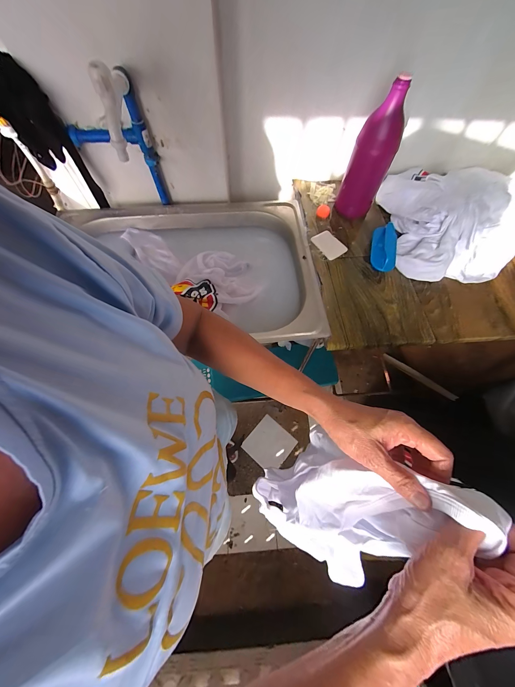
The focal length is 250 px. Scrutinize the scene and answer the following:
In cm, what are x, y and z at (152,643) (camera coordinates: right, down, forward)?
(-6.5, 18.7, 15.5)

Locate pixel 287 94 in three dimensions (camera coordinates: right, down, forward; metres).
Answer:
(0.064, -0.527, 0.526)

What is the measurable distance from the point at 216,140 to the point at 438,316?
1.975 feet

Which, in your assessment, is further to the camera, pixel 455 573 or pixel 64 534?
pixel 455 573

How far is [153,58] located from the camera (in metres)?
0.428

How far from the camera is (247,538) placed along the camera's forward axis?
1023 millimetres

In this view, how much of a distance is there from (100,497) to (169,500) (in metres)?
0.060

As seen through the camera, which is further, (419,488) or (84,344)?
(419,488)

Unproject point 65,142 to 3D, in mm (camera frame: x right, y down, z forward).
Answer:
(-383, -401, 497)

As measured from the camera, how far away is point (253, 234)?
0.658 meters

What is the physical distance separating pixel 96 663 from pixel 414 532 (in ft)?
0.825

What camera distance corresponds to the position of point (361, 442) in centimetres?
24.5

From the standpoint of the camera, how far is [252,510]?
1.063m

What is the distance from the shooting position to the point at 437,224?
545mm

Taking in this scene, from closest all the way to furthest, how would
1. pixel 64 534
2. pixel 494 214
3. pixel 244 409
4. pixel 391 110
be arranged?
pixel 64 534 < pixel 391 110 < pixel 494 214 < pixel 244 409

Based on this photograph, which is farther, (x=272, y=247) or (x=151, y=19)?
(x=272, y=247)

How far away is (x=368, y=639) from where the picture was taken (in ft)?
0.609

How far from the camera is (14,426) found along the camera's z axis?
0.375ft

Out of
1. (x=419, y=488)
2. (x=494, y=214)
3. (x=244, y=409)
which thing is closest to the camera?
(x=419, y=488)

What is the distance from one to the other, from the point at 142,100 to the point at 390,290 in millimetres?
614

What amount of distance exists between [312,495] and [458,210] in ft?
2.071

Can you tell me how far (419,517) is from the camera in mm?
231

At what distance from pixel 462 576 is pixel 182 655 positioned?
1.100m
